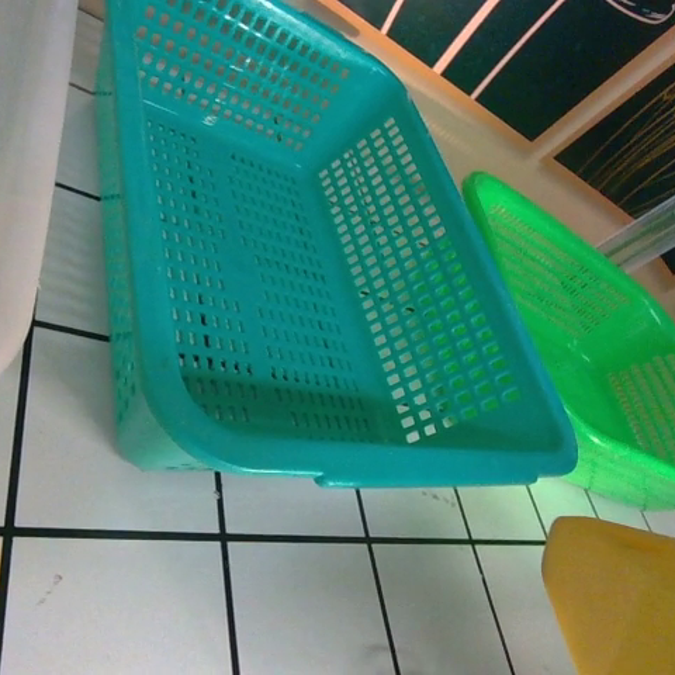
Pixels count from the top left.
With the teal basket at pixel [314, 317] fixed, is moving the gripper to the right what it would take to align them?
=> yes
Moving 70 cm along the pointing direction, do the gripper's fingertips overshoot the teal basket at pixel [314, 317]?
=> yes
